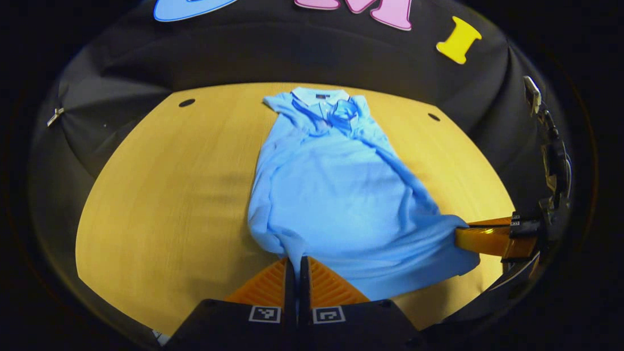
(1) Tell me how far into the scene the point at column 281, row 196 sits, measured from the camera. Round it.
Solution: 25 centimeters
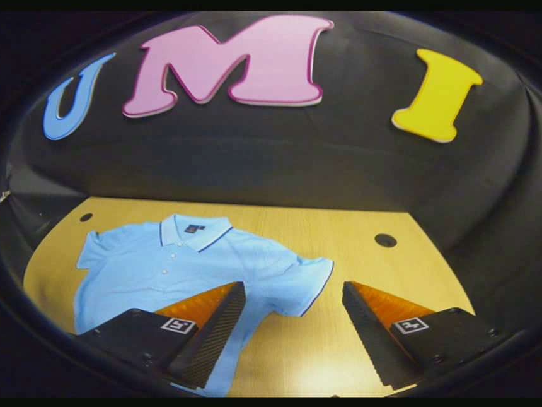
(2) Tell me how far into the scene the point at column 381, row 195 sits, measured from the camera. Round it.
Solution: 42 centimeters
